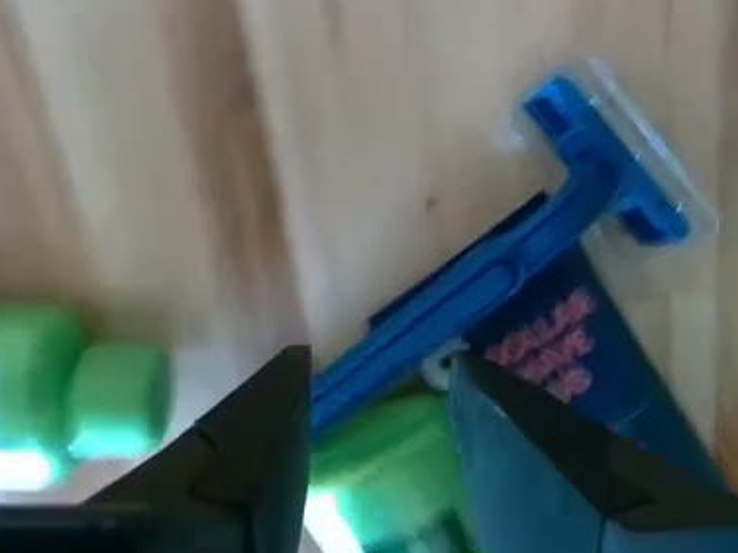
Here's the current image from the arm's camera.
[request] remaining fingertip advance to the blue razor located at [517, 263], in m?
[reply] 0.022 m
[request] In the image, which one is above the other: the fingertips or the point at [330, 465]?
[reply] The fingertips
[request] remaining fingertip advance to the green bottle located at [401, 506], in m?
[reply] 0.013 m
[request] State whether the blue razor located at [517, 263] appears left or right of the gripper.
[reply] Right
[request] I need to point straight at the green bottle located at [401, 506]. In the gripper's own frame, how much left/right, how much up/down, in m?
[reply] 0.006 m right, then 0.035 m down
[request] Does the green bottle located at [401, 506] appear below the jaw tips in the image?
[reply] Yes
